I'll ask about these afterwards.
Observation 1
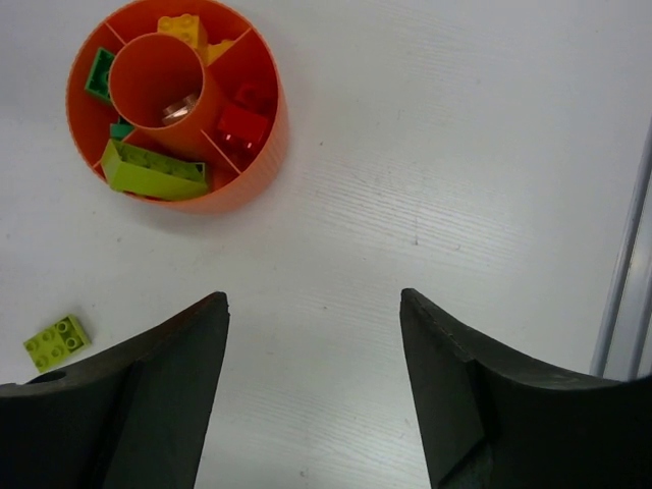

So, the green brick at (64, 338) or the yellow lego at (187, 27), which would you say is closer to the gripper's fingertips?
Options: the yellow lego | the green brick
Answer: the yellow lego
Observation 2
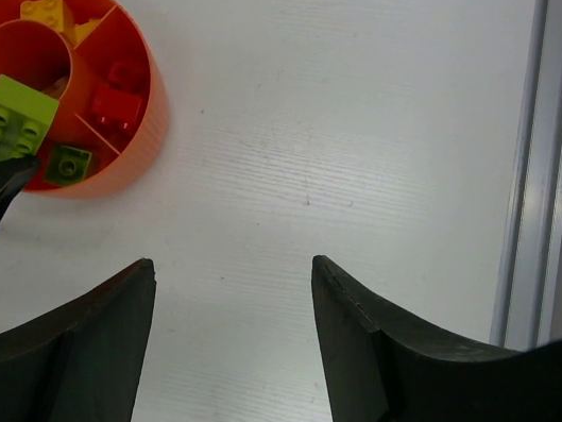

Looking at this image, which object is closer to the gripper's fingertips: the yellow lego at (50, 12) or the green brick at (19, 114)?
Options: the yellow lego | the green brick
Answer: the green brick
